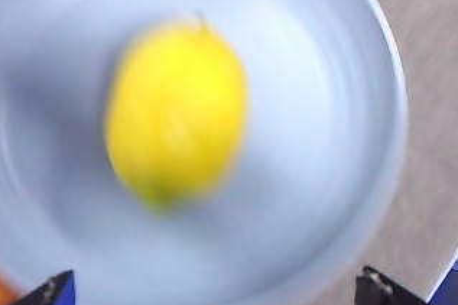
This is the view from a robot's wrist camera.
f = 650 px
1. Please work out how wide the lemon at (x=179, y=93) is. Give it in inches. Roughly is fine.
Around 2 inches
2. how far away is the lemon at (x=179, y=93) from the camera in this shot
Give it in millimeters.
Around 244 millimeters
